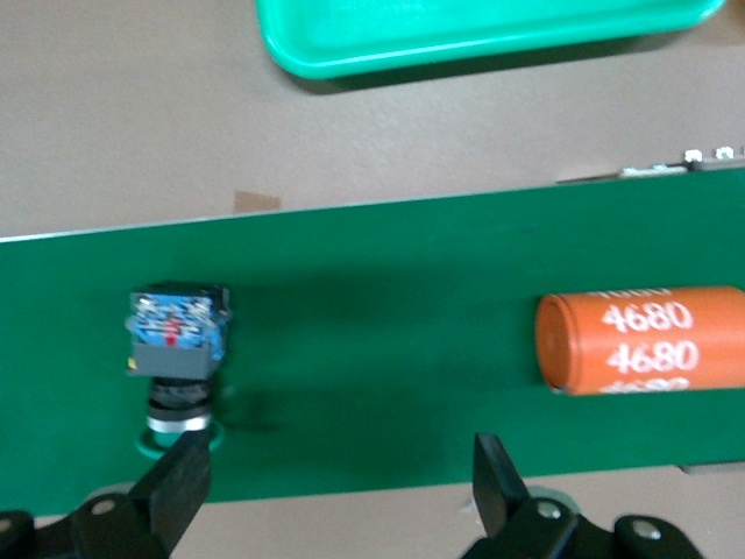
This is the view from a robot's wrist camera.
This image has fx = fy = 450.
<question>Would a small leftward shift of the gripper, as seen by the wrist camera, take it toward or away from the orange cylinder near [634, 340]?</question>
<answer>Away from</answer>
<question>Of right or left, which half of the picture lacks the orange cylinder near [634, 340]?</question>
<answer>Left</answer>
